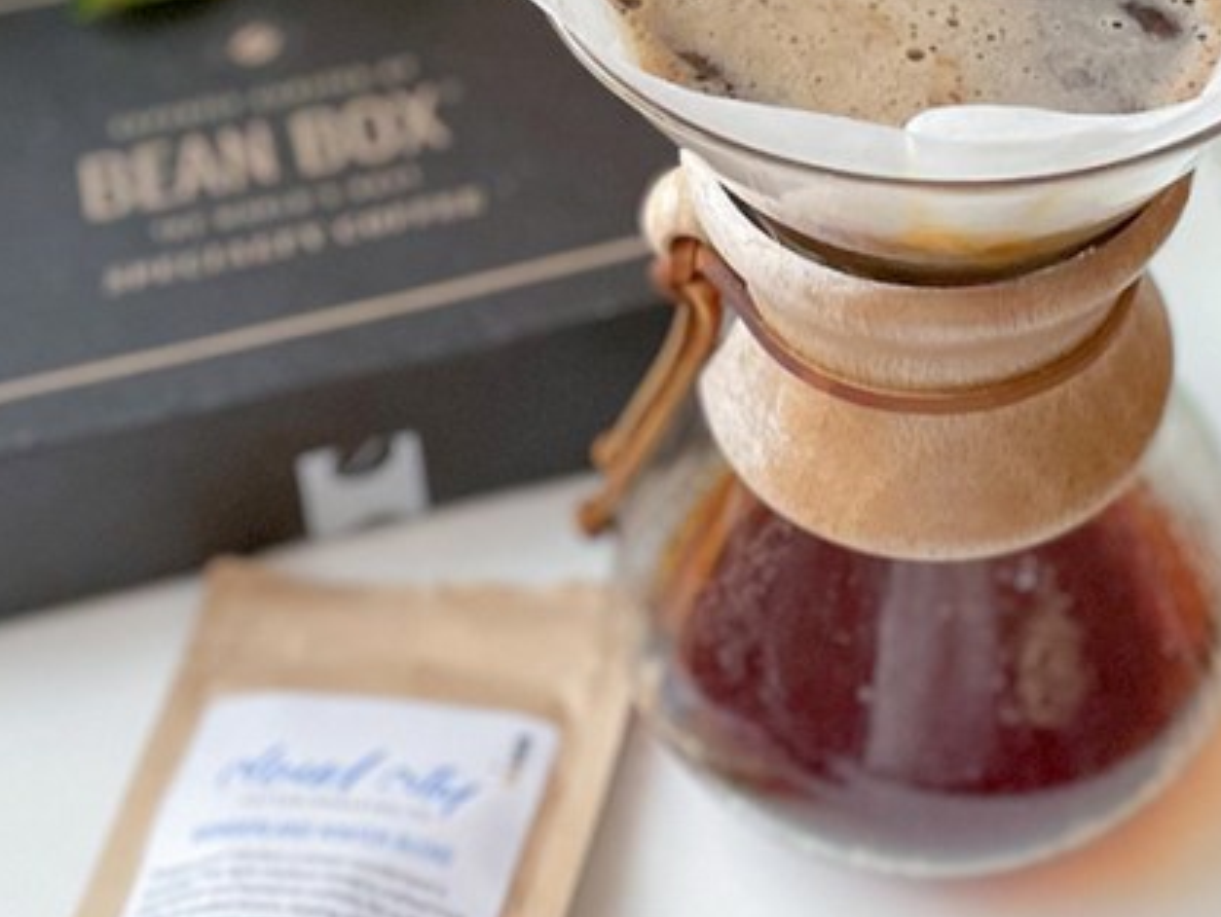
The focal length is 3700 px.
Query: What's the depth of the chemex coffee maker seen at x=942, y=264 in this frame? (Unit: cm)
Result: Roughly 56.0 cm.
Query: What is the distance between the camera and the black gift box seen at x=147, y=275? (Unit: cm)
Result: 70.6 cm from the camera.
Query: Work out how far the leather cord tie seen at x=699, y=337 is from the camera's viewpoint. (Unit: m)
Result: 0.624 m from the camera.
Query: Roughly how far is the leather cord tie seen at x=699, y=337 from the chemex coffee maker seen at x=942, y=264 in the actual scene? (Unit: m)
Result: Around 0.076 m.
